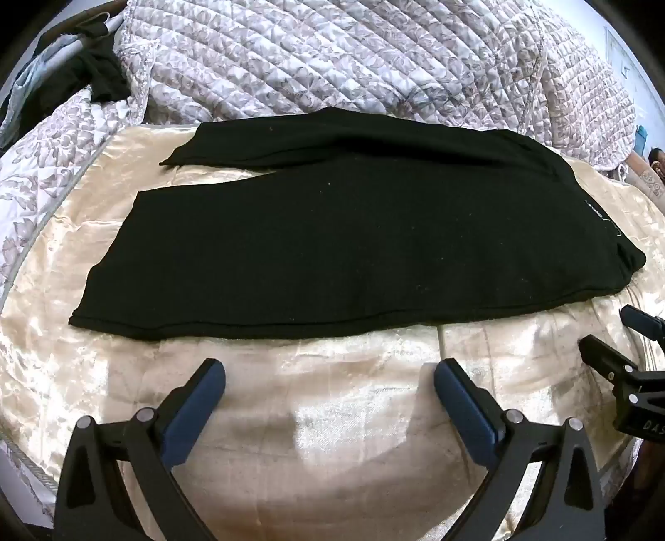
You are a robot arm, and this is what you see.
Query: What's the distance from my viewpoint to the cream satin sheet @ column 333, row 437? Roughly is fine.
Result: about 4 inches
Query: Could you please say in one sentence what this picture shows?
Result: A dark pair of what looks like trousers or leggings lies folded on a shiny cream cloth, with black gripper jaws in the foreground.
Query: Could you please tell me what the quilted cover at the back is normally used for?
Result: Covering a bed
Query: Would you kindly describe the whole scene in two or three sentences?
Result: A dark folded garment lies on a shiny cream fabric surface, with a quilted, patterned pale cover bunched up behind it. Black gripper jaws with blue-grey pads reach in from the bottom, and part of another black gripper is visible at the right. More fabric items are piled in the upper left corner.
